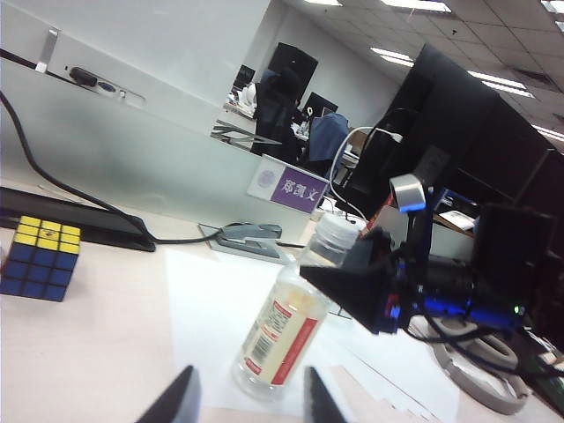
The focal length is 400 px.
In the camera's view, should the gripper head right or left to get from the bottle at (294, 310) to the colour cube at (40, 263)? Left
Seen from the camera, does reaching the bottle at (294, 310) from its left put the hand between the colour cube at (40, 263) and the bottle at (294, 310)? Yes
